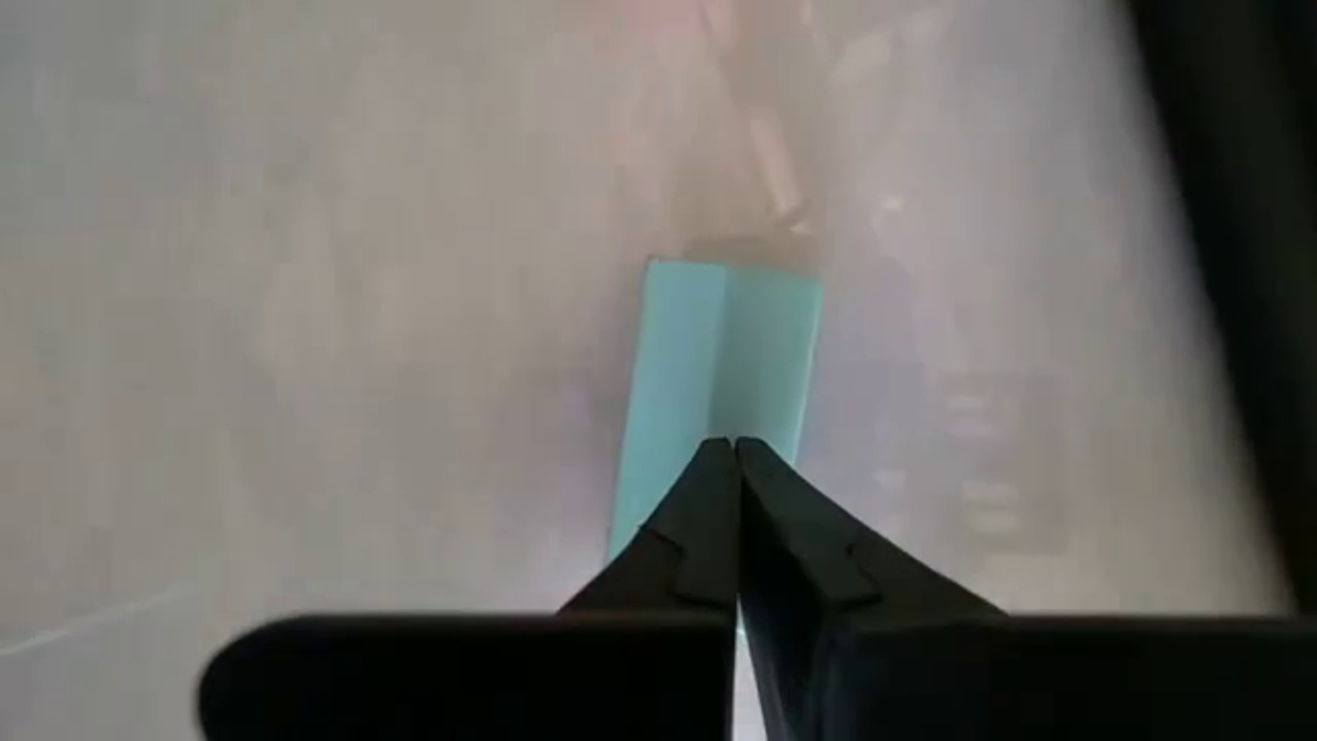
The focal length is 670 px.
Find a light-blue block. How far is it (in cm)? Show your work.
Location: (690, 353)
Edges: (628, 405), (801, 429)
Span in pixels = sqrt((801 - 628)^2 + (429 - 405)^2) = 175 px
True span: about 3.1 cm
Distance from the camera = focal length * true span / span in pixels = 670 * 3.1 / 175 = 11.9 cm
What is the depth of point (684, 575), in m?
0.064
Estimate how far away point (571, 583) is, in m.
0.127
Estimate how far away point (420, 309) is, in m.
0.125
